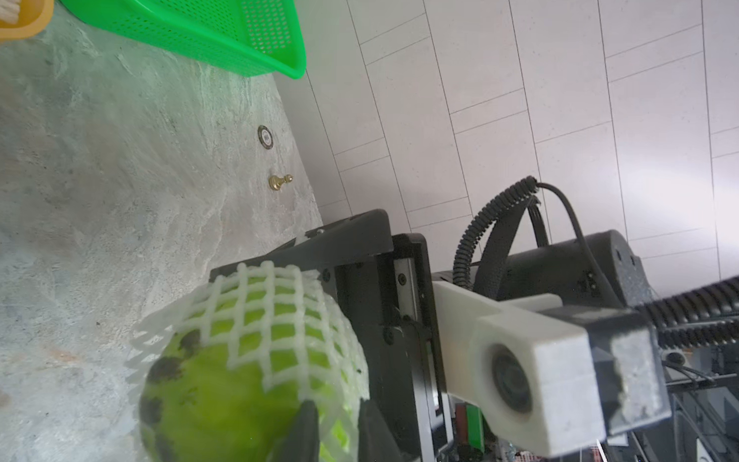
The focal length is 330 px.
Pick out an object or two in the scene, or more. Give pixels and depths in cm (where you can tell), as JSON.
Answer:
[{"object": "green custard apple", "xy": [212, 413], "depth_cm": 8.7}, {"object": "white foam net", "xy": [269, 300]}]

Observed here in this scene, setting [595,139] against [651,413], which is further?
[595,139]

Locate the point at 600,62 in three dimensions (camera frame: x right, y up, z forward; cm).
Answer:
(37.0, 25.6, 56.7)

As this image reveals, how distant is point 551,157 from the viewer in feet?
2.08

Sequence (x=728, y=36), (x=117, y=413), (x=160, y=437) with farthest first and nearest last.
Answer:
(x=728, y=36) → (x=117, y=413) → (x=160, y=437)

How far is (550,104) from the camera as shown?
0.60 m

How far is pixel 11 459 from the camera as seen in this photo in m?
0.21

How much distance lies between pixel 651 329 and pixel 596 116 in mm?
606

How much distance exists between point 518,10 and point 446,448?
0.63 m

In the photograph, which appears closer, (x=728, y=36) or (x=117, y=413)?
(x=117, y=413)

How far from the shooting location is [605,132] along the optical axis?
60.1 cm

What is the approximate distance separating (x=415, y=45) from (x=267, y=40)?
268 mm

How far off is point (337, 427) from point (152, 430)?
0.05 meters

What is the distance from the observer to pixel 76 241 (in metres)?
0.26

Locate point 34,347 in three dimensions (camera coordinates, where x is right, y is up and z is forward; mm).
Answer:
(-249, -81, 227)

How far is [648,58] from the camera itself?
1.811 ft

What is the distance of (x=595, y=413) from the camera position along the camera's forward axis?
4.12 inches

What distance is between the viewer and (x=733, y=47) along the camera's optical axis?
526mm
